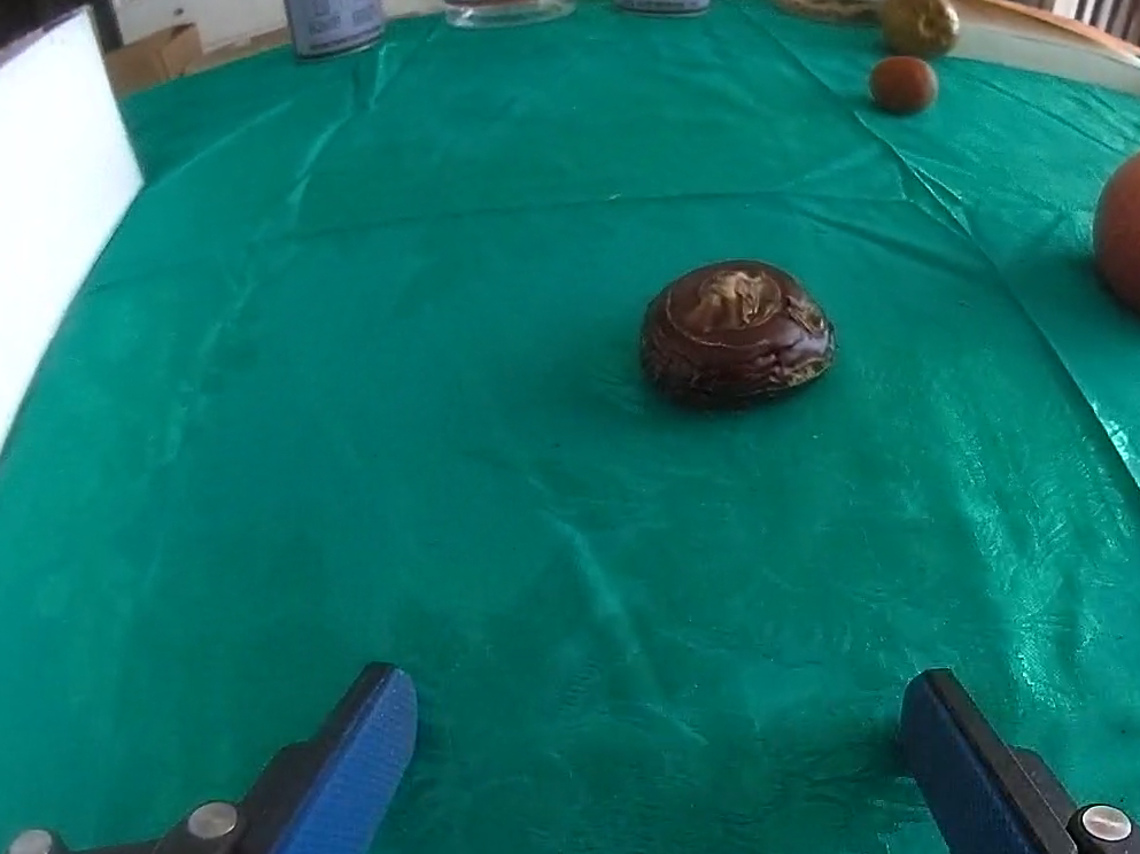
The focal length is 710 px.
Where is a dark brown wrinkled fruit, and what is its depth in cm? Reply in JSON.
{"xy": [736, 333], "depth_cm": 15.1}
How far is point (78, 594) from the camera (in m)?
0.13
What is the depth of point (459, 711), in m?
0.12
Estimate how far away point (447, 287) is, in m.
0.19
